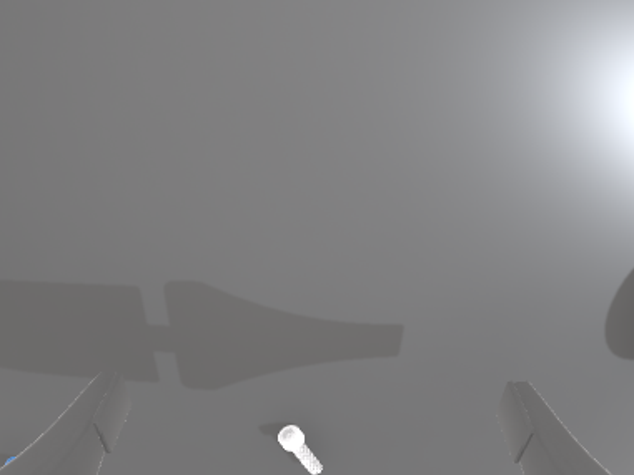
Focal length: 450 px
Lateral offset, tool tip to the bolt seen at <295, 444>, in inches?
left by 0.3 inches
Lateral offset, tool tip to pixel <242, 314>?
a) right by 0.9 inches
b) left by 0.9 inches
b
Lateral offset, tool tip to pixel <177, 205>?
a) left by 1.6 inches
b) right by 1.6 inches
a
Based on the wrist camera, what up or down move of the end effector aligns it with the bolt seen at <295, 444>?
a) up by 1.8 inches
b) down by 1.8 inches
b
How far is the bolt seen at <295, 444> from where the picture was taken?
a) 6.3 inches
b) 13.4 inches
a
How far forward, along the gripper's axis, is pixel <242, 314> from the tips of the jaws?
a) 1.1 inches
b) 0.5 inches
a
How far from the camera would you say pixel <177, 205> is?
a) 4.9 inches
b) 7.5 inches
a
